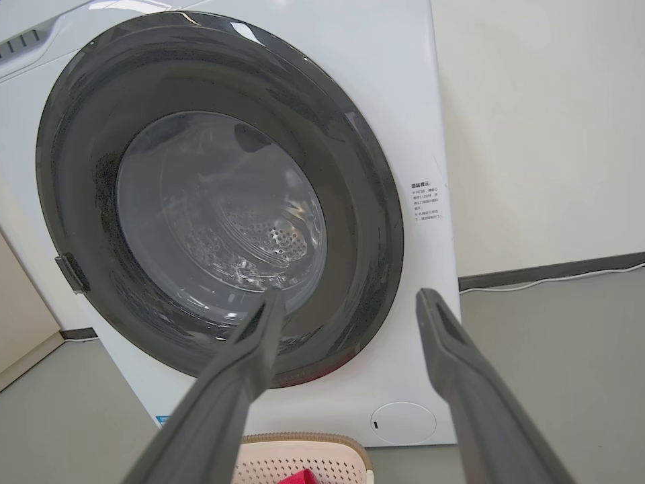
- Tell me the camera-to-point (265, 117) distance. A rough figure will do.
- 35 centimetres
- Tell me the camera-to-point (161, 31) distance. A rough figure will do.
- 32 centimetres
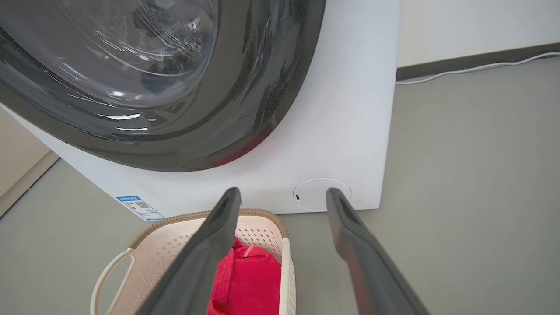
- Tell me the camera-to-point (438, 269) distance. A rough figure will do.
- 33 centimetres
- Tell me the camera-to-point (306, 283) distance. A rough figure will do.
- 36 centimetres
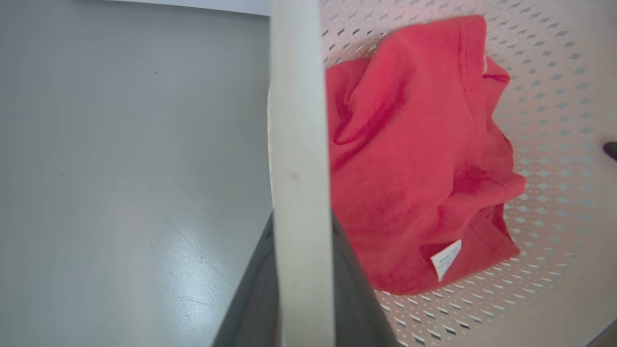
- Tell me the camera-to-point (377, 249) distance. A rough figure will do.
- 15 centimetres
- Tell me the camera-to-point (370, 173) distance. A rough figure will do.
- 15 centimetres
